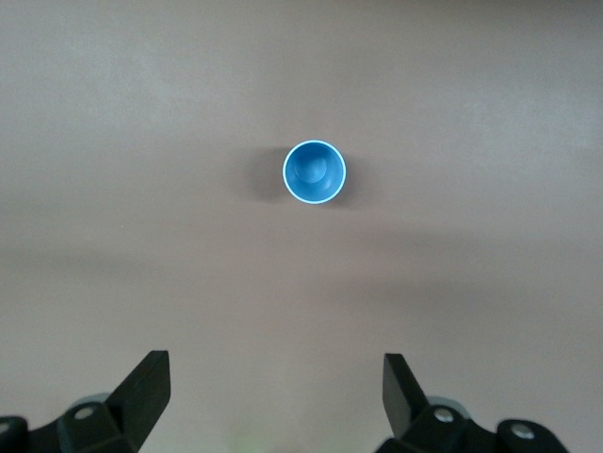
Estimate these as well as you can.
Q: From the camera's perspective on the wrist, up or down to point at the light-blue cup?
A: Up.
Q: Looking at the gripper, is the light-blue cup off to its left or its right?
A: Right.
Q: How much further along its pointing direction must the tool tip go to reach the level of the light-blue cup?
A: 0.407 metres.
